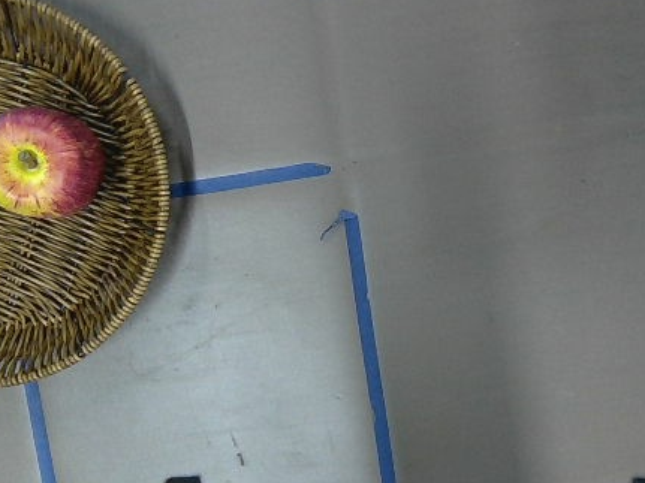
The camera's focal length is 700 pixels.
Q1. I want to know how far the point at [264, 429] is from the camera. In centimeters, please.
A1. about 48.8 cm

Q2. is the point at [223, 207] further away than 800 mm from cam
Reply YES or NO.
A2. NO

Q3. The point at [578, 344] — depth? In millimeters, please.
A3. about 478 mm

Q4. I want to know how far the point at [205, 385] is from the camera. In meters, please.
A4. about 0.488 m

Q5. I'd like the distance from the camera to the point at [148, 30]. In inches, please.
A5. about 18.7 in

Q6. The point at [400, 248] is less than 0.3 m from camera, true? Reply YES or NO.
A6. NO

